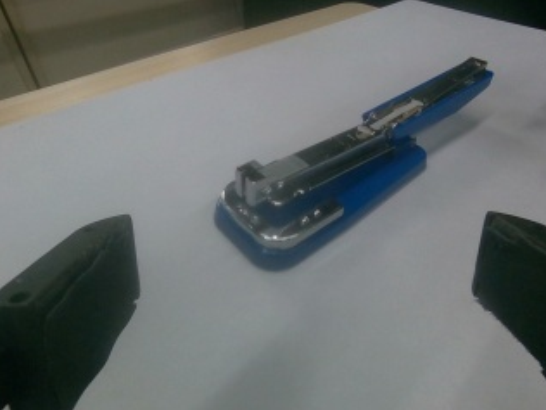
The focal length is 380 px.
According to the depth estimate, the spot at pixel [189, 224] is 20.3 cm from the camera.
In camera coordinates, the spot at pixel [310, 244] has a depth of 18.6 cm.
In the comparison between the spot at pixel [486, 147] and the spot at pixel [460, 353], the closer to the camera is the spot at pixel [460, 353].
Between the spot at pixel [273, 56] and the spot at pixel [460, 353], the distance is 31.2 cm.
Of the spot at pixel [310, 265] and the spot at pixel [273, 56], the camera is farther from the spot at pixel [273, 56].
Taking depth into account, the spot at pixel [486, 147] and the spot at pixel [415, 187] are 7.3 cm apart.
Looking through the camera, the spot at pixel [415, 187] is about 22.6 cm away.
